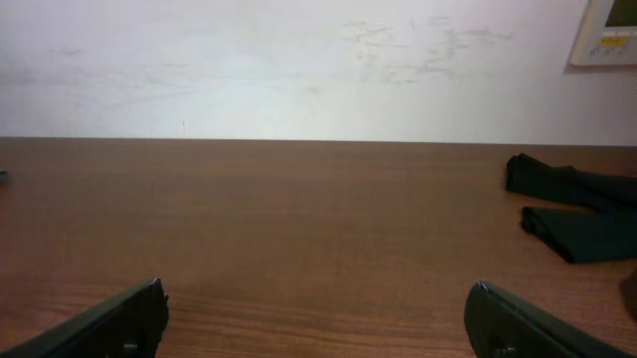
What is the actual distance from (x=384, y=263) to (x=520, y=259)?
0.472 feet

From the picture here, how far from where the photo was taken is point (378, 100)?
58.4cm

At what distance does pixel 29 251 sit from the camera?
1.224 feet

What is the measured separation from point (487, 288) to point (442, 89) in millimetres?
540

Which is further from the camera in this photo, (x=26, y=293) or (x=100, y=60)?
(x=100, y=60)

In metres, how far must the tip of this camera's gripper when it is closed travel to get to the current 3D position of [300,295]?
0.225

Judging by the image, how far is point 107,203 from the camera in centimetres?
45.6

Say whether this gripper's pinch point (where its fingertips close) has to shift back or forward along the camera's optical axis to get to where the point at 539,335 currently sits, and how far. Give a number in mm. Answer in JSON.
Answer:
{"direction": "back", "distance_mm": 30}

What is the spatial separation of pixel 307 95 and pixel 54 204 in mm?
427

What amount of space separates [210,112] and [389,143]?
351mm

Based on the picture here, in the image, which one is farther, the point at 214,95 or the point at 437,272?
the point at 214,95

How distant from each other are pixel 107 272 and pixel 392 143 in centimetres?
48.1

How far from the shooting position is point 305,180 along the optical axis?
0.497 metres

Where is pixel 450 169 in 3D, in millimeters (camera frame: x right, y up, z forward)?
(215, 14, 515)

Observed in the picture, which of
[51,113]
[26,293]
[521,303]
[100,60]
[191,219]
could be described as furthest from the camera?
[51,113]

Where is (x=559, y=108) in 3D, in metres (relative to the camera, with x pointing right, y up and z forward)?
(0.425, 0.120, 0.556)

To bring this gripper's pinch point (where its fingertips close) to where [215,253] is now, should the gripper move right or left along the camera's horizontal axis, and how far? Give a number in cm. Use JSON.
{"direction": "left", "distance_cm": 11.2}

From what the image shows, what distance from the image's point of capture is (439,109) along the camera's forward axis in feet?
1.901

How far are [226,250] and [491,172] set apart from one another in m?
0.409

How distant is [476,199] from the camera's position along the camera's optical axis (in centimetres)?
43.9

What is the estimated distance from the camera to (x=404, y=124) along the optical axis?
59.9cm

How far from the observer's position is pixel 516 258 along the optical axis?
13.42 inches

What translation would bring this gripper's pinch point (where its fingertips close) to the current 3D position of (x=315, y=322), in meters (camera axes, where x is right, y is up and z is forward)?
(0.000, -0.091, 0.186)

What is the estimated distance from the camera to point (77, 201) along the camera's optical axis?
1.521 ft

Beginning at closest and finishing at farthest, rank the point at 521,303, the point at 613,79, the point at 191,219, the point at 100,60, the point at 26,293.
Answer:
the point at 521,303 → the point at 26,293 → the point at 191,219 → the point at 613,79 → the point at 100,60

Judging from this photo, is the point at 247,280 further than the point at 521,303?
Yes

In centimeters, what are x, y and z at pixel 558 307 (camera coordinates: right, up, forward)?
(21.7, -11.6, 28.5)
